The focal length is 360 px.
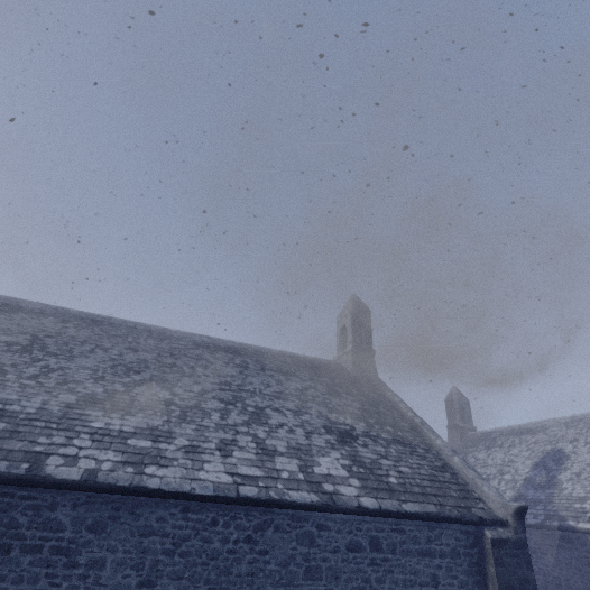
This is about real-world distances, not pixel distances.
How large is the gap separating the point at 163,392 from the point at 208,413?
5.13 ft

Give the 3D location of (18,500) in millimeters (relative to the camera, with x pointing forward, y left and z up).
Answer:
(6291, 5186, -3907)

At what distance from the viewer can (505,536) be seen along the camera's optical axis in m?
9.26

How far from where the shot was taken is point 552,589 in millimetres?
16089

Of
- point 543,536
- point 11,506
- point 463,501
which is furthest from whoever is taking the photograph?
point 543,536

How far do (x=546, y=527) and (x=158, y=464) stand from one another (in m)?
18.6

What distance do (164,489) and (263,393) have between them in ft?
18.0

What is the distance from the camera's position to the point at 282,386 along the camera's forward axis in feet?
43.5

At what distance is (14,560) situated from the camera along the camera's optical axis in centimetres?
590

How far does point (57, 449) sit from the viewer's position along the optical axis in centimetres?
721

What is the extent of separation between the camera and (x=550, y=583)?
1622 cm

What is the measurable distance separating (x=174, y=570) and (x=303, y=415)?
19.1 ft

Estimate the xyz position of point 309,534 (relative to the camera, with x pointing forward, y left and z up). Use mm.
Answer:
(7880, -290, -5459)

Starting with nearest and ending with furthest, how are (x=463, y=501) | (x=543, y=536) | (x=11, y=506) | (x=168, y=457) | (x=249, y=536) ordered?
(x=11, y=506), (x=249, y=536), (x=168, y=457), (x=463, y=501), (x=543, y=536)

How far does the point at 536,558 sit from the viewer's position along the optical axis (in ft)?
55.8

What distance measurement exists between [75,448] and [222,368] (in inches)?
244

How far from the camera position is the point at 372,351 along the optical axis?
1781 cm

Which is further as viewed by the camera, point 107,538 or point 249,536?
point 249,536

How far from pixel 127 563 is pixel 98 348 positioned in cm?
734

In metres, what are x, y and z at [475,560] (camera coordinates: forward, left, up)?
(9.02, -4.50, -6.77)

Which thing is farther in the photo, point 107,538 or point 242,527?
point 242,527

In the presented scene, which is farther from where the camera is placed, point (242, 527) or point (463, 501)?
point (463, 501)

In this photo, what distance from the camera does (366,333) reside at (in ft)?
60.0
